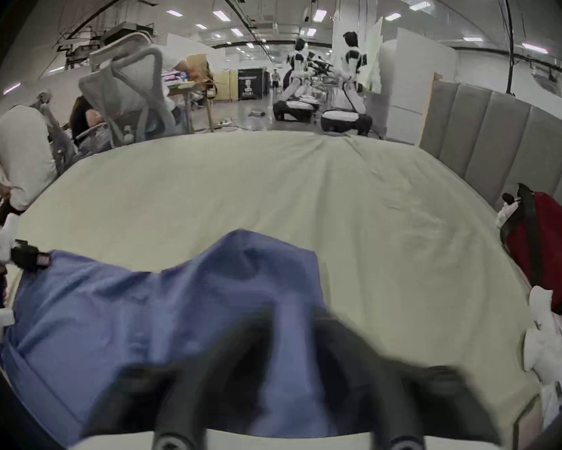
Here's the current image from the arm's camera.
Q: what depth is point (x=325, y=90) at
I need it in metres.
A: That's 2.805 m.
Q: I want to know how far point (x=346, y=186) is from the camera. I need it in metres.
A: Point (x=346, y=186) sits about 0.362 m away.
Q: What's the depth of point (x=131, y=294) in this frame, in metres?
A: I'd say 0.190 m.
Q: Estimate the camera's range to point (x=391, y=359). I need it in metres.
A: Its depth is about 0.130 m.
